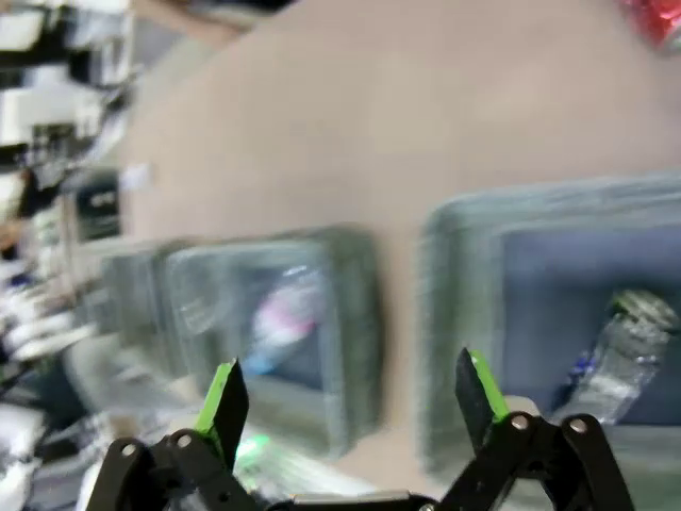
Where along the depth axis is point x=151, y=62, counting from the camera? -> 2.141 m.
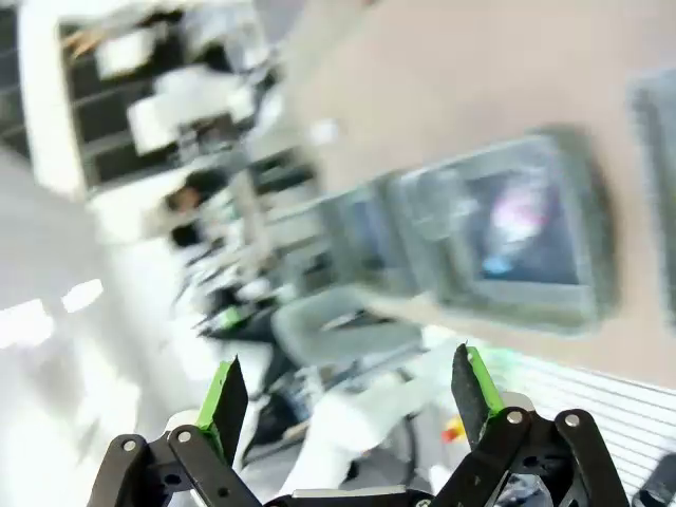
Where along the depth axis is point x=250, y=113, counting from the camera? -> 1.736 m.
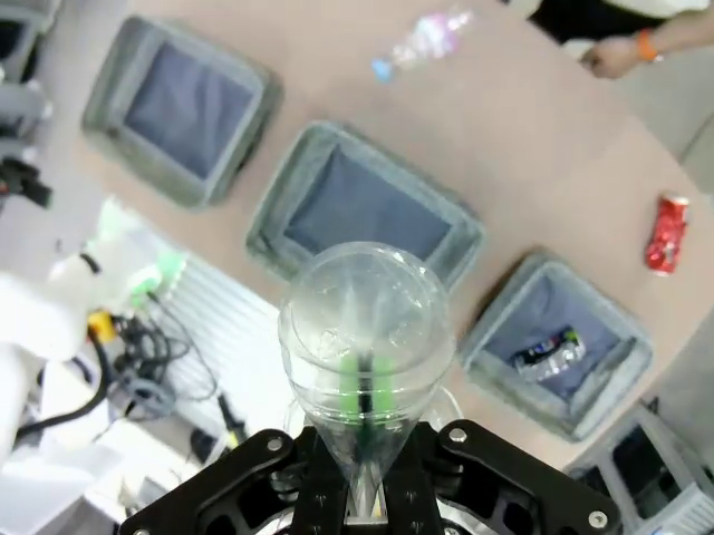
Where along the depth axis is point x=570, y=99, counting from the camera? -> 0.504 m.
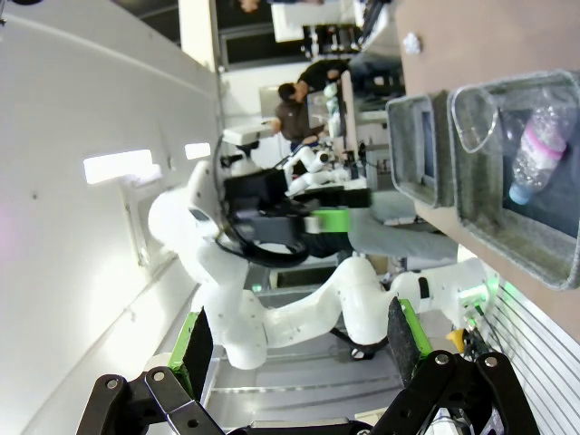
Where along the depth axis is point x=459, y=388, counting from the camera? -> 0.089 m.
